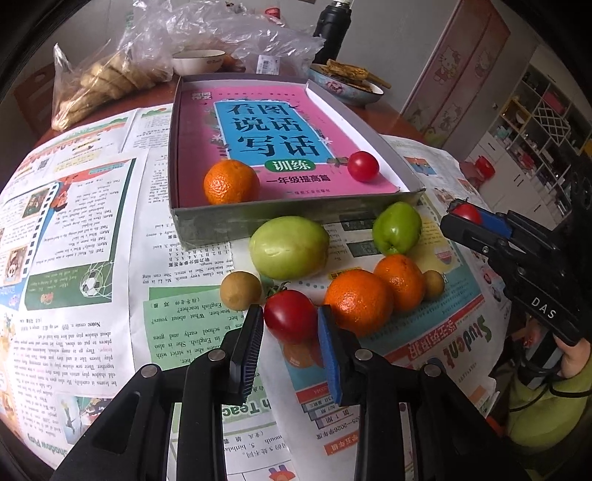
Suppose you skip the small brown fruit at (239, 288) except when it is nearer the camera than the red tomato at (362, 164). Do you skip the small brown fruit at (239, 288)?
no
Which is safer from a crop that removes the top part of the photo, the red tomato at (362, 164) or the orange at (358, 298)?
the orange
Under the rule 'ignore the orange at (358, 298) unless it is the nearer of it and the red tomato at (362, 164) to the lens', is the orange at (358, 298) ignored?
no
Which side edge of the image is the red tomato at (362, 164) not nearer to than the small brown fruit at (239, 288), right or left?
left
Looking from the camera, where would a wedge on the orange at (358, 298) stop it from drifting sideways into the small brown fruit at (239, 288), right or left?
left
